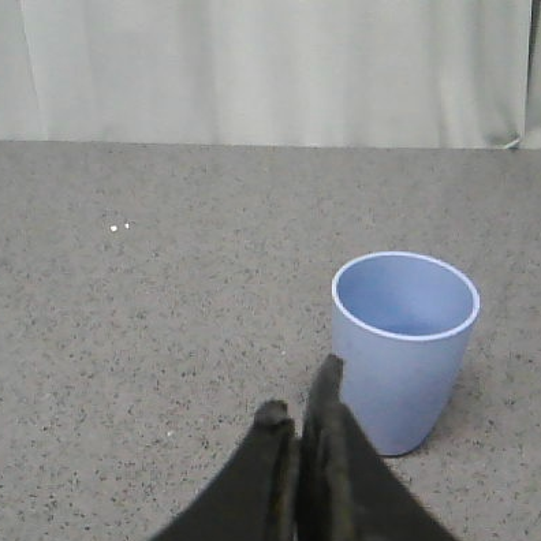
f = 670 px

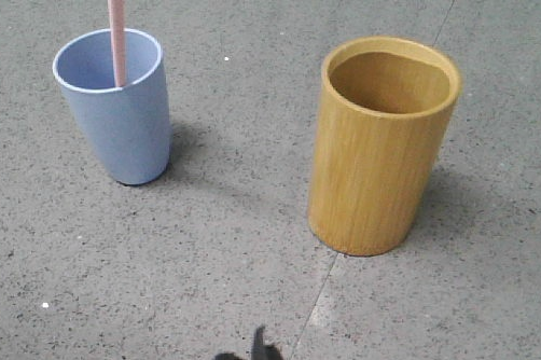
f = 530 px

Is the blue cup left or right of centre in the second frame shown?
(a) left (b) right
(a)
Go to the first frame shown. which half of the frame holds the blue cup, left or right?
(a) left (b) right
(b)
